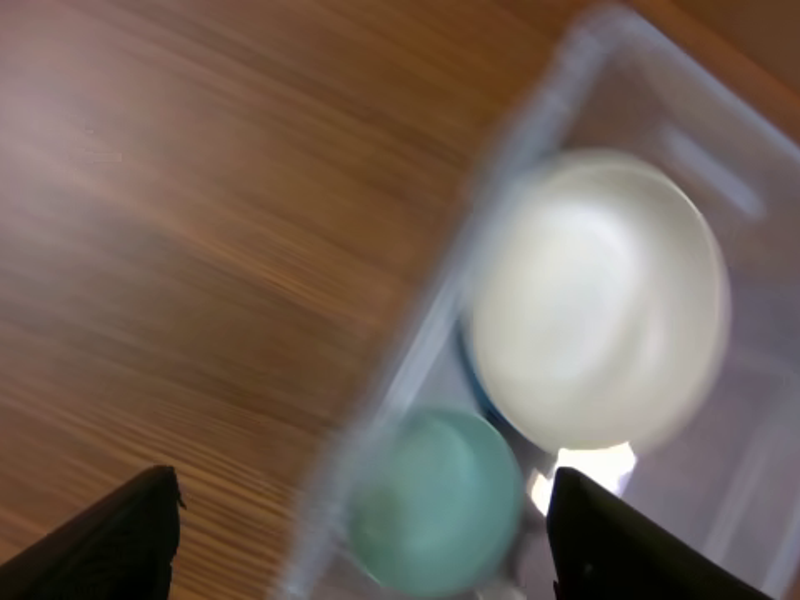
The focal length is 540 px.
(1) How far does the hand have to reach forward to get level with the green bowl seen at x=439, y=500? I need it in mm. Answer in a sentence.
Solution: Along the tool axis, the green bowl seen at x=439, y=500 sits beyond the tool tip by 230 mm.
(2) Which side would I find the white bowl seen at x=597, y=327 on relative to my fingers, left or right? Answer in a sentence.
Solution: Relative to my fingers, the white bowl seen at x=597, y=327 is on my right.
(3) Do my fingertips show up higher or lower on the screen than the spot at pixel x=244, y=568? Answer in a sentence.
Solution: In the photo, the fingertips appear higher than the spot at pixel x=244, y=568.
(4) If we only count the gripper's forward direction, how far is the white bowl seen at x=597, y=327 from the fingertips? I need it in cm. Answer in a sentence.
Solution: The forward distance from the fingertips along the gripper's axis to the white bowl seen at x=597, y=327 is 29.2 cm.
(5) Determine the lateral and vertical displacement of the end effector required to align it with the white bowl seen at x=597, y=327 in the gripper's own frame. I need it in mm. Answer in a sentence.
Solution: Move the gripper 175 mm to the right and 127 mm down.
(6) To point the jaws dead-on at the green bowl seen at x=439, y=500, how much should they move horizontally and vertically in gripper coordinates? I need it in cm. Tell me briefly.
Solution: Move 5.4 cm to the right and 24.3 cm down.
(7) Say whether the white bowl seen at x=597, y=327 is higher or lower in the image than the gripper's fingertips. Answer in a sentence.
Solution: In the image, the white bowl seen at x=597, y=327 appears higher than the gripper's fingertips.
